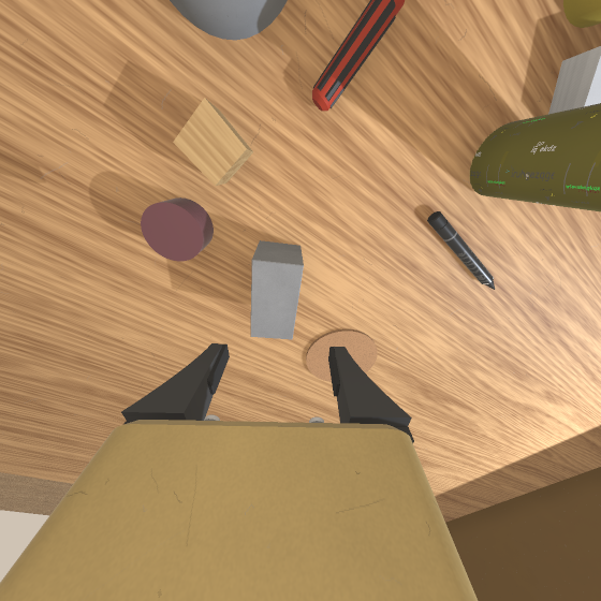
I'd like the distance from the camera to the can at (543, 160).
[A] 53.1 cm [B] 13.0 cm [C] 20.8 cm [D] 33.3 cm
[B] 13.0 cm
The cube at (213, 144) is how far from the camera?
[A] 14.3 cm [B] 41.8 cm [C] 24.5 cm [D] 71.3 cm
[A] 14.3 cm
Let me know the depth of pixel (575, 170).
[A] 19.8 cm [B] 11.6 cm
[B] 11.6 cm
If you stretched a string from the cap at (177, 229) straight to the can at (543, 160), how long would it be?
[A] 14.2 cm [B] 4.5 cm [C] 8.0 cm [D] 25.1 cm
[D] 25.1 cm
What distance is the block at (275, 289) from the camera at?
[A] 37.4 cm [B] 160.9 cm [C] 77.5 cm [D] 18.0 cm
[D] 18.0 cm
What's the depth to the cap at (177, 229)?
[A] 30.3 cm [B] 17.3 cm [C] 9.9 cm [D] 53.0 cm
[B] 17.3 cm
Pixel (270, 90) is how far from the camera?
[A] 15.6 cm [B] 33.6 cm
[A] 15.6 cm
